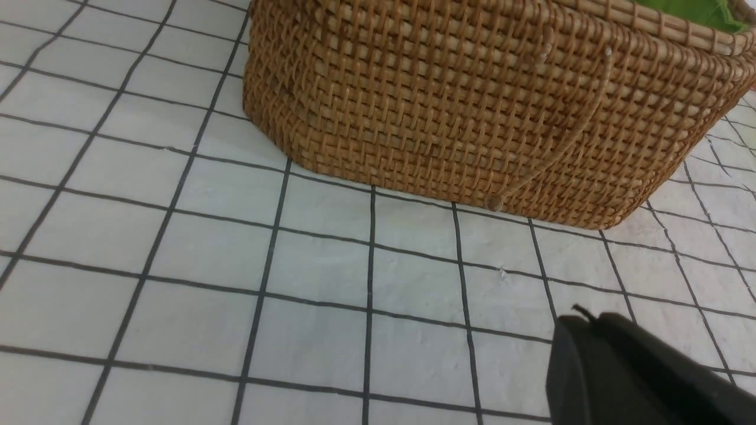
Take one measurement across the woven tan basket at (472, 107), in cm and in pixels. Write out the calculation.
True size ≈ 24.7 cm
Opposite edges: (246, 114), (724, 114)
Size in pixels = 724 - 246 = 478 px
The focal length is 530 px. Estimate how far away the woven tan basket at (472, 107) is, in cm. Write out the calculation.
Depth = focal length * true size / size in pixels = 530 * 24.7 / 478 = 27.4 cm
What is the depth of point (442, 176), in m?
0.285
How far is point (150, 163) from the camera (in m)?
0.270
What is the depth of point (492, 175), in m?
0.279
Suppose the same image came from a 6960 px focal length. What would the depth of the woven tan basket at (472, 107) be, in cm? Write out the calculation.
Depth = focal length * true size / size in pixels = 6960 * 24.7 / 478 = 359.6 cm
